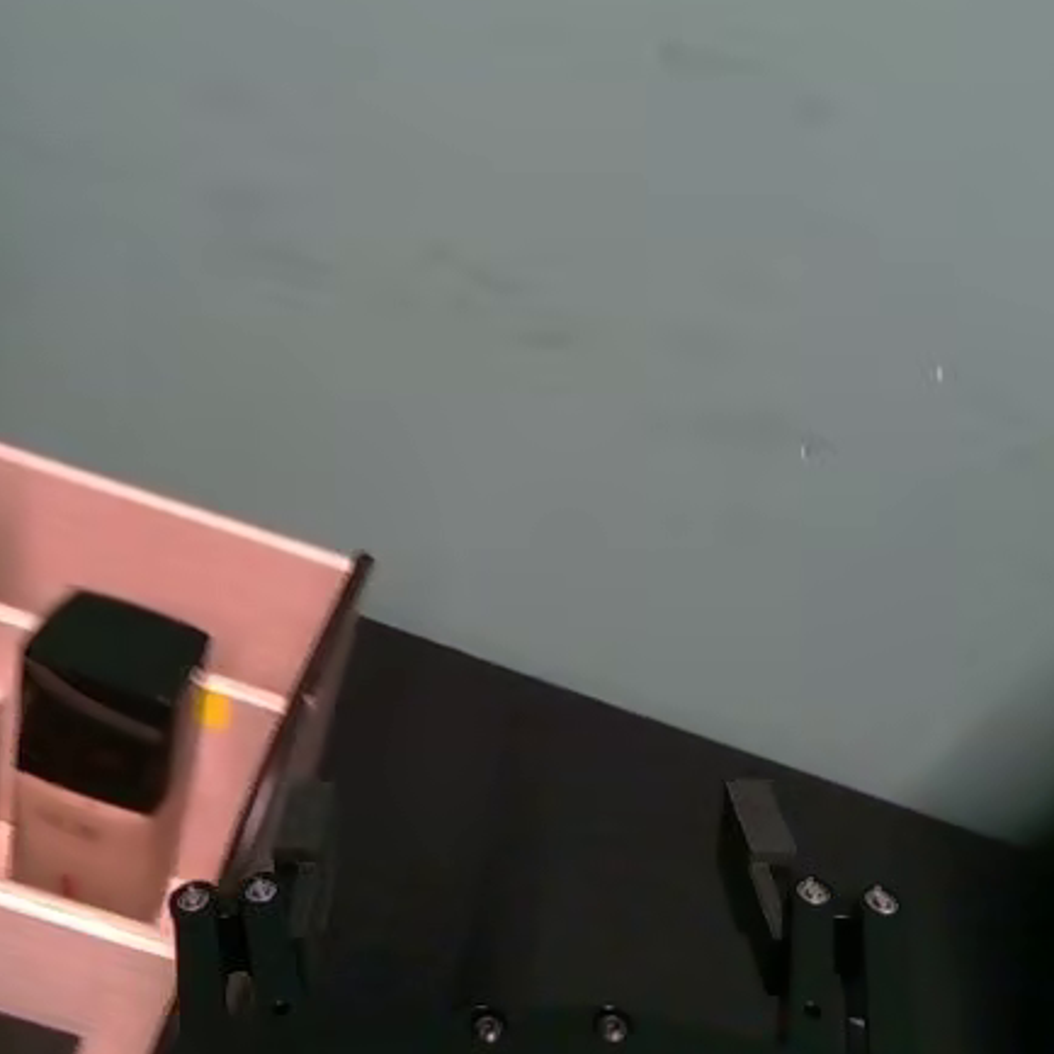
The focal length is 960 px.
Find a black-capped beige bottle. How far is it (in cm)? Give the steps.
Location: (110, 690)
Edge pixels: (18, 740), (190, 768)
Span in pixels = √((190 - 18)² + (768 - 740)²) = 174 px
True span ≈ 4.1 cm
Distance = focal length · true span / span in pixels = 960 · 4.1 / 174 = 22.6 cm
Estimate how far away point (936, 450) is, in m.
0.411
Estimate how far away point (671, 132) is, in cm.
36.5
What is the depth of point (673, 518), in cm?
44.8
